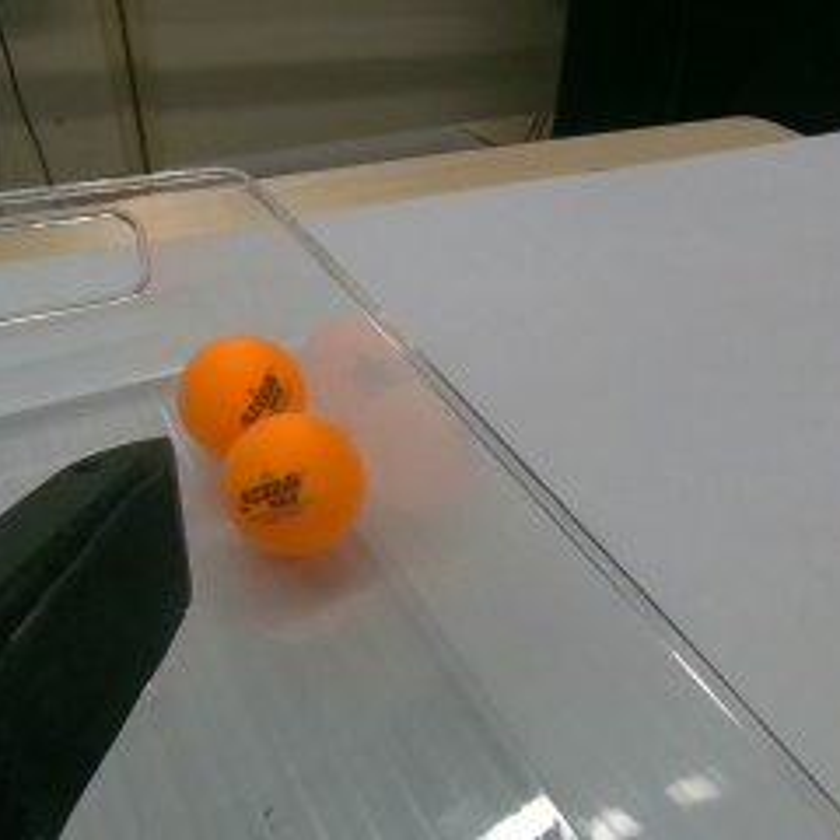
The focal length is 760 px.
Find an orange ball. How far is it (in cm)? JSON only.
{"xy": [292, 484], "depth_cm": 20.4}
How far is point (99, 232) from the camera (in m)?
0.409
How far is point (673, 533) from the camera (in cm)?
25.6
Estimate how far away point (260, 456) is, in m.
0.205
